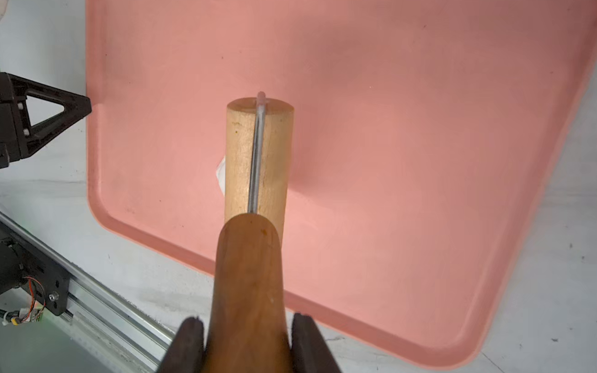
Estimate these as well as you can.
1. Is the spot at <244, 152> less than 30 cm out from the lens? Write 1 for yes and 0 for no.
1
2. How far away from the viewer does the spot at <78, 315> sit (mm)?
Roughly 384 mm.
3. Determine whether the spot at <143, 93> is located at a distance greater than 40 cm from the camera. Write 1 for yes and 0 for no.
0
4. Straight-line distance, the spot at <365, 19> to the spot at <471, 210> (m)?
0.14 m
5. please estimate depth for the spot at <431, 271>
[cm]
26 cm or so.
